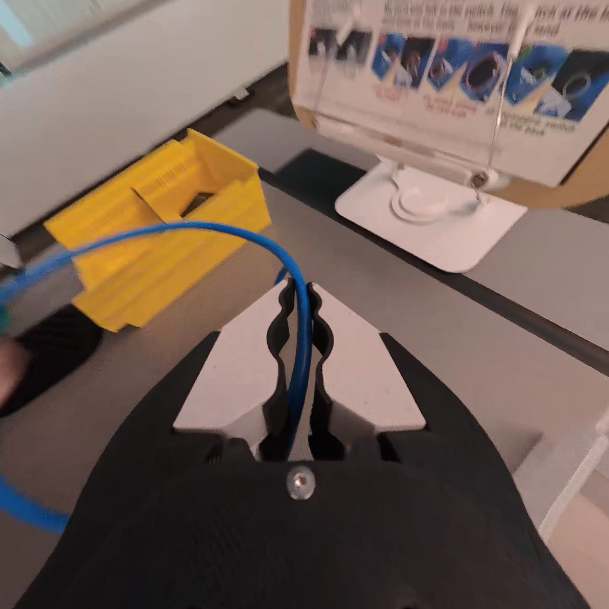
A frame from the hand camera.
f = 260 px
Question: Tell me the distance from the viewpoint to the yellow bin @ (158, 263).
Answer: It's about 13.2 in away.

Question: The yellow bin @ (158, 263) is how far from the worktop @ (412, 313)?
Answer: Close to 12.9 in.

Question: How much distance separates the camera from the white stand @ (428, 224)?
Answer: It's 14.0 in away.

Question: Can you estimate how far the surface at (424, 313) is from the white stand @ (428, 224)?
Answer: roughly 5.4 in

